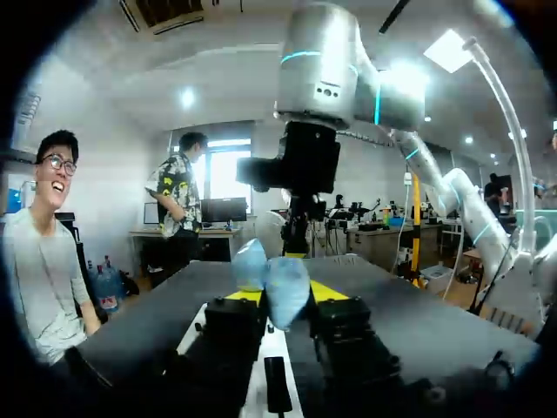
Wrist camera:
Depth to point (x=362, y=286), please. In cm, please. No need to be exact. 41 cm
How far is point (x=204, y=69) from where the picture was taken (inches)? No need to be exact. 59 in
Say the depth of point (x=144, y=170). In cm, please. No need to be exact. 231 cm
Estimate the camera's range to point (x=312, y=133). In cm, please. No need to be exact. 18 cm
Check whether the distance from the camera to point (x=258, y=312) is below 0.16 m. yes
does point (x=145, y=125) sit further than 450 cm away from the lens no
